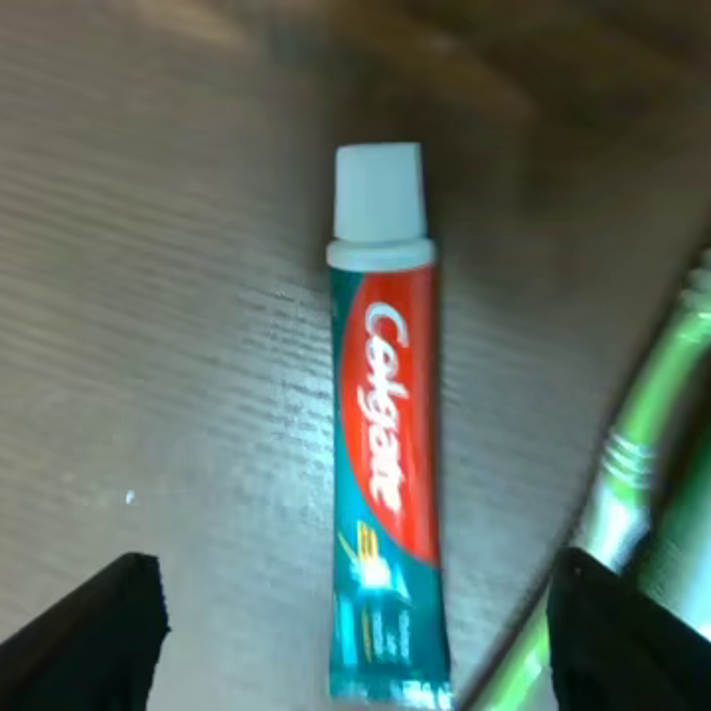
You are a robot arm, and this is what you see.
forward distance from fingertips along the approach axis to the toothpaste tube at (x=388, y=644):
43 mm.
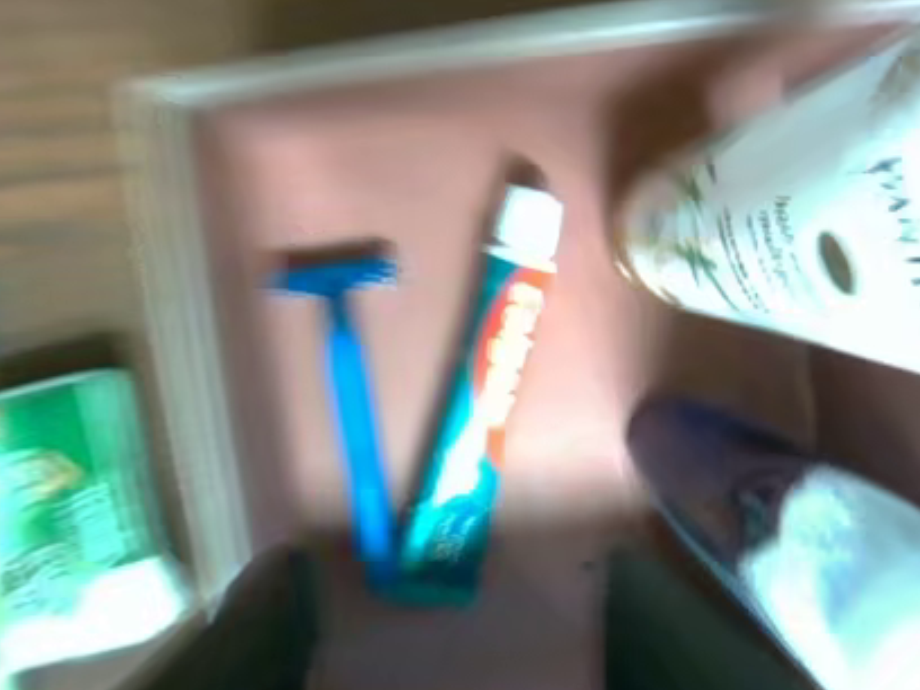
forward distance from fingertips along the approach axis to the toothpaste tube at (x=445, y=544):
127 mm.
